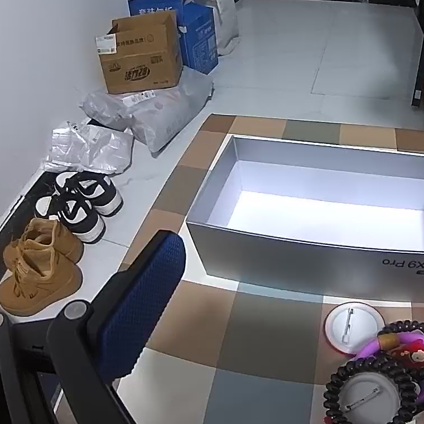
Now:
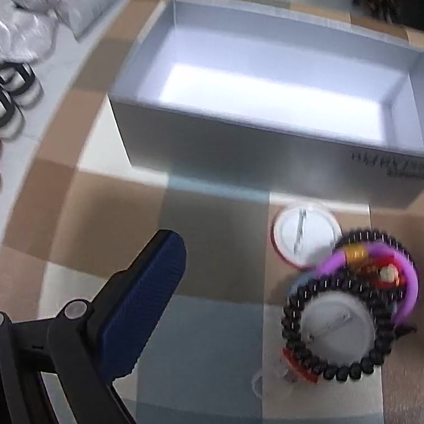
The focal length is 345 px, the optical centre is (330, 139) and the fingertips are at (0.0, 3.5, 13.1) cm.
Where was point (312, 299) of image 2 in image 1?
[349, 377]
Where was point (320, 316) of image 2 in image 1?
[356, 390]
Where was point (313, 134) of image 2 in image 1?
[349, 245]
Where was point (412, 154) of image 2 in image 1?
out of view
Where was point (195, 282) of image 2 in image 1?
[257, 365]
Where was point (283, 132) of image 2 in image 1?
[327, 245]
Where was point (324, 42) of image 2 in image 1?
[366, 164]
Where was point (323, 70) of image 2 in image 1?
[368, 187]
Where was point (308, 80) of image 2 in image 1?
[357, 197]
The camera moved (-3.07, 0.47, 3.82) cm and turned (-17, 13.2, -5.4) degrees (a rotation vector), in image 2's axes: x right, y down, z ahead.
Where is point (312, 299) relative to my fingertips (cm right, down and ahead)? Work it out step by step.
Same point in image 1: (349, 377)
Lens distortion: large, but it has little effect on this depth
Without the rotation = (349, 377) rotated by (17, -13.2, 5.4) degrees = (256, 248)
Parallax in x = 256 - 312 = -56 px
Pixels from centre = 256 - 330 = -74 px
Depth = (focal length * move right - pixels from centre * move ahead) / parallax = (345 * (-3.07) - (-74) * 3.82) / (-56) = (-1059.15 - (-282.68)) / (-56) = -776.47 / (-56) = 13.9 cm
Right of the camera: about -0.8 cm
Down from the camera: about 7.0 cm
From the fingertips = (right, down, depth) - fingertips = (-0.8, 7.0, 13.9) - (0.0, 3.5, 13.1) = (-0.8, 3.5, 0.8) cm
Between the fingers? no
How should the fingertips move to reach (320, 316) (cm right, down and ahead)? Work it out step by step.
Same point in image 1: (356, 390)
Lens distortion: large, but it has little effect on this depth
Without the rotation = (356, 390) rotated by (17, -13.2, 5.4) degrees = (261, 258)
Parallax in x = 261 - 320 = -59 px
Pixels from centre = 261 - 330 = -69 px
Depth = (focal length * move right - pixels from centre * move ahead) / parallax = (345 * (-3.07) - (-69) * 3.82) / (-59) = (-1059.15 - (-263.58)) / (-59) = -795.57 / (-59) = 13.5 cm
Right of the camera: about -0.4 cm
Down from the camera: about 7.6 cm
From the fingertips = (right, down, depth) - fingertips = (-0.4, 7.6, 13.5) - (0.0, 3.5, 13.1) = (-0.4, 4.1, 0.4) cm
Between the fingers? no
